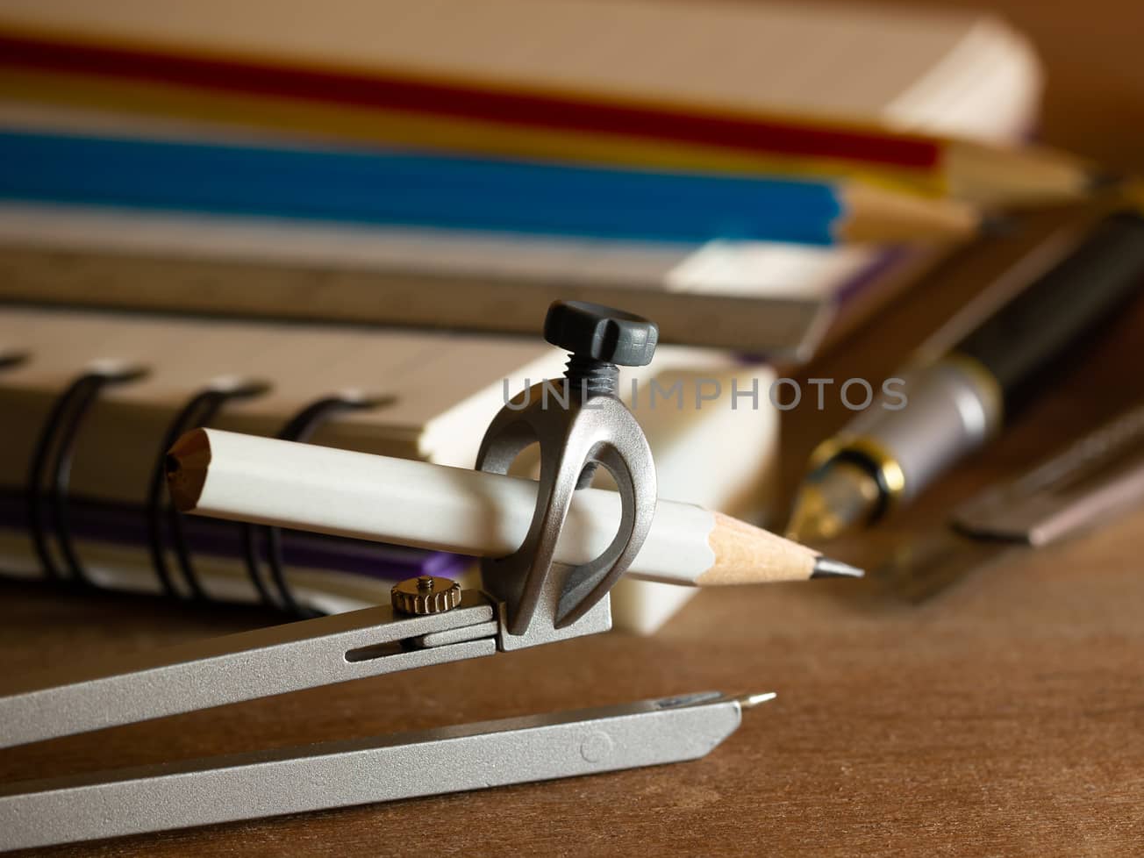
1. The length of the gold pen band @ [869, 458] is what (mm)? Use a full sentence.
The physical length of the gold pen band @ [869, 458] comes to roughly 11 millimeters.
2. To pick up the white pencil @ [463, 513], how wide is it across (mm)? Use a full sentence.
For the white pencil @ [463, 513], the width is 7 millimeters.
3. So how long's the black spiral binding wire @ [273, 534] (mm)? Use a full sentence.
The length of the black spiral binding wire @ [273, 534] is about 23 millimeters.
